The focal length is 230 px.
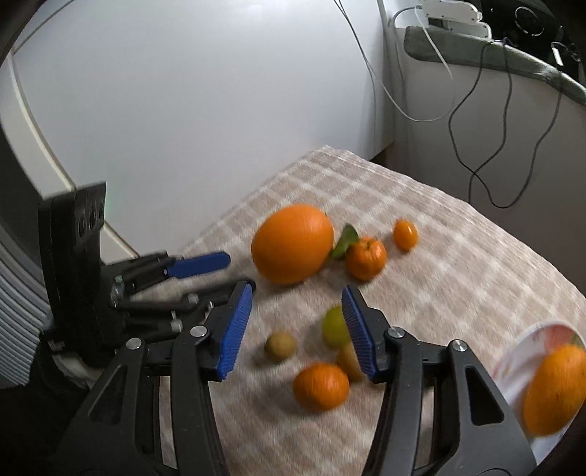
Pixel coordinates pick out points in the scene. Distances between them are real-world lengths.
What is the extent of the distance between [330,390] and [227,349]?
0.295 feet

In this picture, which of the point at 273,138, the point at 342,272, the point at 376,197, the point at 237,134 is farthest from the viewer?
the point at 273,138

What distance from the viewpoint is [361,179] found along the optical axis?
0.281 metres

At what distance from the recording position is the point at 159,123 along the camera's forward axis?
0.211 m

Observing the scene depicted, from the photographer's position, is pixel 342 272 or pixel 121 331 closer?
pixel 121 331

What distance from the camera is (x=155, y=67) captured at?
0.552 feet

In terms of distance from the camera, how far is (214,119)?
0.835 feet

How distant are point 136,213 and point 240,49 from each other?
25.5cm

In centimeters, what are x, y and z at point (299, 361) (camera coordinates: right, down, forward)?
(0.4, 10.6, 16.1)

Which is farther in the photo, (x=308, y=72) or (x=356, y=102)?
(x=356, y=102)

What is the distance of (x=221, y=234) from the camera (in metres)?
0.283

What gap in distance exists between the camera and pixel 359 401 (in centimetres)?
12.9

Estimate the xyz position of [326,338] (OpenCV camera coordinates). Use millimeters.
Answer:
(25, 83, 159)

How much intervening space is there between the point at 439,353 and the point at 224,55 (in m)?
0.338

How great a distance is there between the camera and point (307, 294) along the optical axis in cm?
20.1

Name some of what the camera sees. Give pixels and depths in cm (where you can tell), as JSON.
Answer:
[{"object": "green fruit", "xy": [334, 326], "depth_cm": 15.6}, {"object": "floral plate", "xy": [513, 360]}, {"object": "tangerine", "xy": [320, 385], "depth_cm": 12.0}]

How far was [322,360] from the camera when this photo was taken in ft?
0.521

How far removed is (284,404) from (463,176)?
54.6cm
